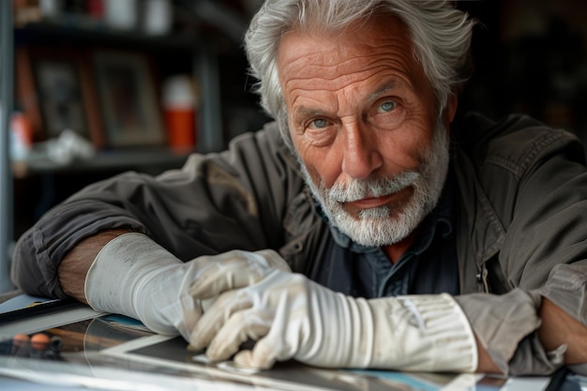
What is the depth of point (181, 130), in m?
3.90
